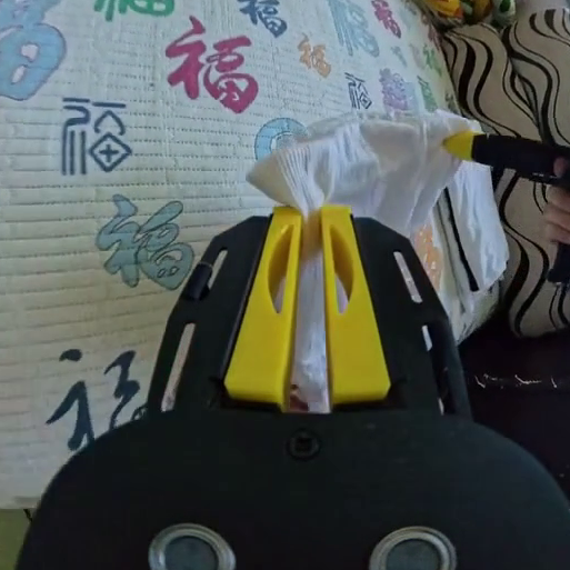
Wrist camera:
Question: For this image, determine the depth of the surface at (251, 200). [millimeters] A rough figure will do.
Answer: The range from the camera to the surface at (251, 200) is 265 millimeters.

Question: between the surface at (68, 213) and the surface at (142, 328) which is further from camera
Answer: When the surface at (68, 213) and the surface at (142, 328) are compared by camera distance, the farther is the surface at (142, 328).

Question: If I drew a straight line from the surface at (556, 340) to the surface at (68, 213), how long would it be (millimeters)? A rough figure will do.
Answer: The distance of the surface at (556, 340) from the surface at (68, 213) is about 892 millimeters.

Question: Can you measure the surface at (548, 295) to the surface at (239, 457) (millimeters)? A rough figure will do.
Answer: The surface at (548, 295) and the surface at (239, 457) are 825 millimeters apart.

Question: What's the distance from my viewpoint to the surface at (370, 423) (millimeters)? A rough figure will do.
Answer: The estimated depth of the surface at (370, 423) from the camera is 57 millimeters.

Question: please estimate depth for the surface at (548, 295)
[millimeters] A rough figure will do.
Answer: Relative to the camera, the surface at (548, 295) sits at a depth of 589 millimeters.

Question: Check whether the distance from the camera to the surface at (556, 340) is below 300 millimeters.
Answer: no

